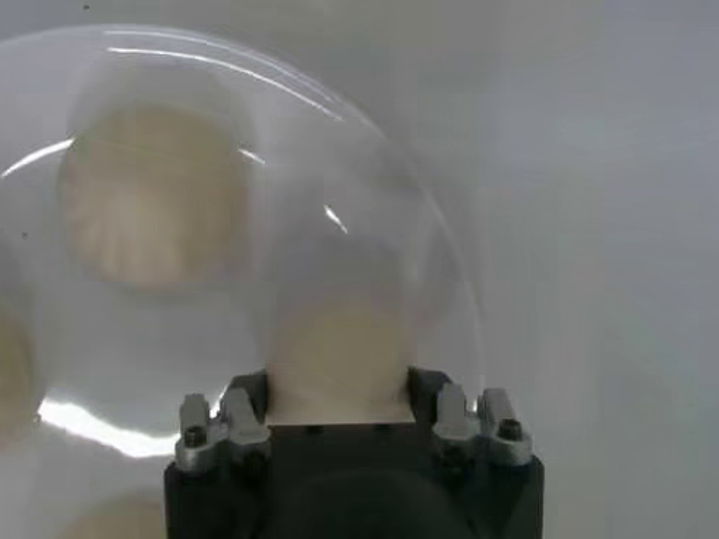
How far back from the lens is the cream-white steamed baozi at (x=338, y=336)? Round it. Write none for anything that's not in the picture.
0.23 m.

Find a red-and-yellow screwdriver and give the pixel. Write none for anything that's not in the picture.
none

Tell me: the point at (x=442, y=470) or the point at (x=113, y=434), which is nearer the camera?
The point at (x=442, y=470).

